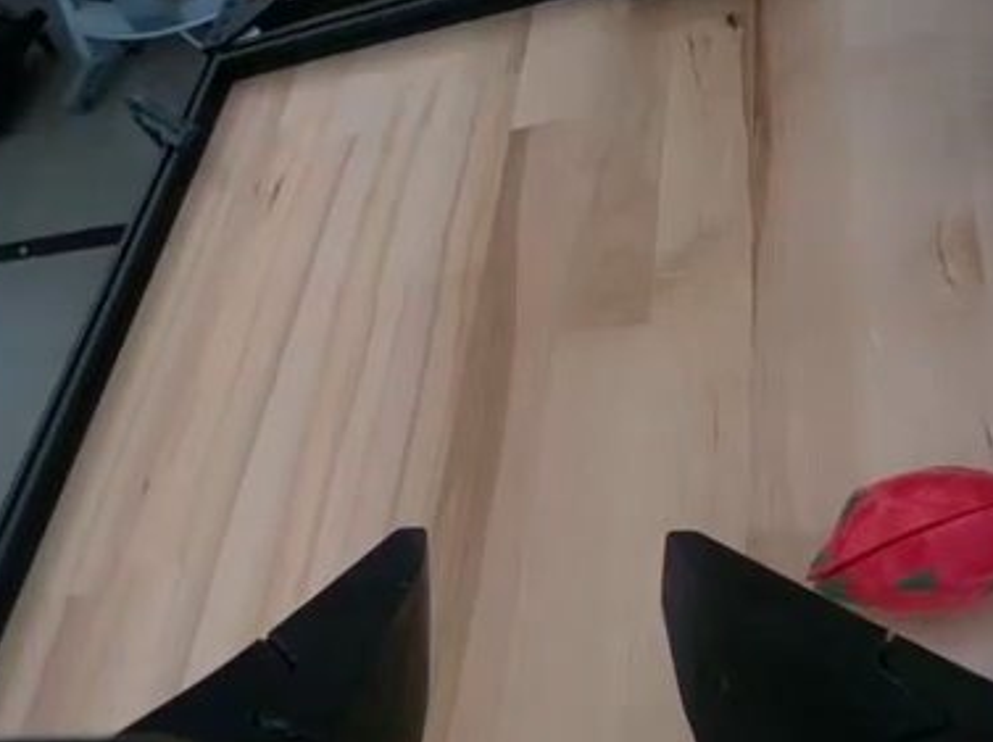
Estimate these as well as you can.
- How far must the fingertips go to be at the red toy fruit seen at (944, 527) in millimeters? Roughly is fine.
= 211
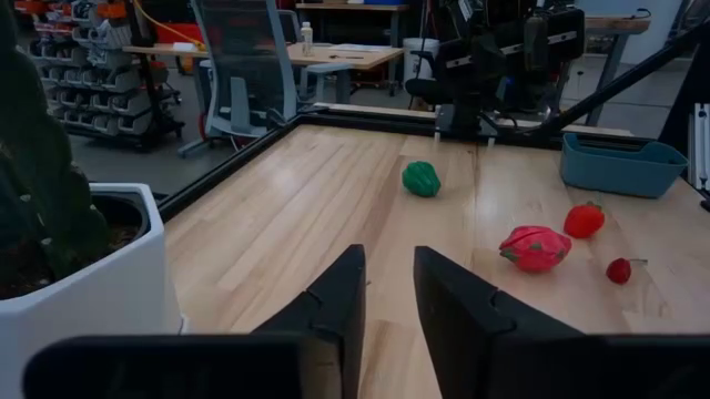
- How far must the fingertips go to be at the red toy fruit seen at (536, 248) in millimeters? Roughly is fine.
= 312
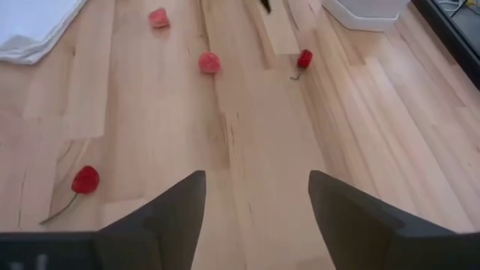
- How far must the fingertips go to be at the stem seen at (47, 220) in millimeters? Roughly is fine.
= 245
